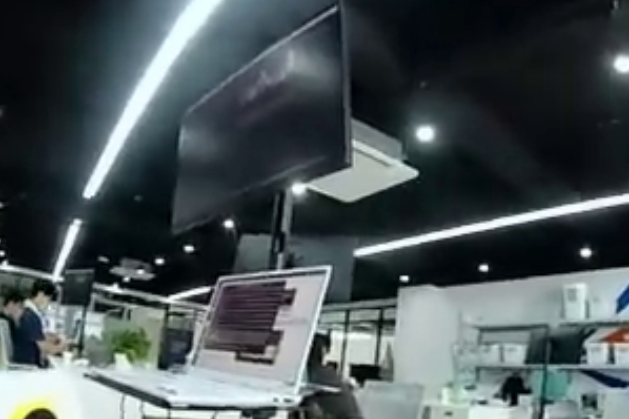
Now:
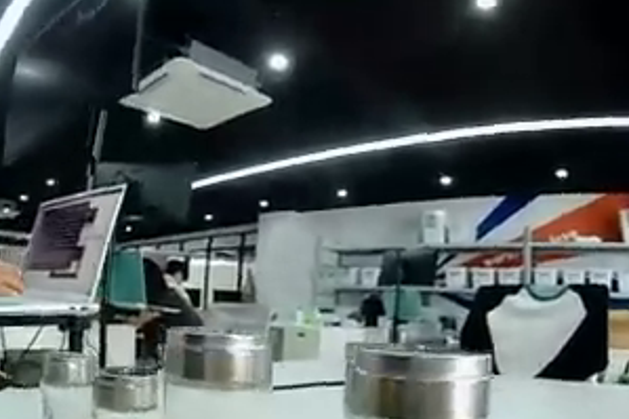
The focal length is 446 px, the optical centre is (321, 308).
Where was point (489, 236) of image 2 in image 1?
[628, 309]
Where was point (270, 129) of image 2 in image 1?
[410, 202]
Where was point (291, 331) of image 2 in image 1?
[438, 410]
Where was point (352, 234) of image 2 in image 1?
[493, 309]
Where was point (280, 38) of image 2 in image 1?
[426, 109]
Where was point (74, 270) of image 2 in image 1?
[270, 356]
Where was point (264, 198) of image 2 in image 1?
[404, 273]
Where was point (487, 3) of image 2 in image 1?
[624, 65]
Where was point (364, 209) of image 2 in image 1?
[505, 283]
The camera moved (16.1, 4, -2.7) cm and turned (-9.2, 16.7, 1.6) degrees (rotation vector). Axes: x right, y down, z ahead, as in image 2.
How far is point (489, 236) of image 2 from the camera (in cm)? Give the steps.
In image 1: (628, 309)
Lens distortion: too large to triangulate
Depth by eye ≈ 512.9 cm
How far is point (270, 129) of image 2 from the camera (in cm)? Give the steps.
In image 1: (410, 202)
Lens distortion: too large to triangulate
Depth by eye ≈ 453.9 cm
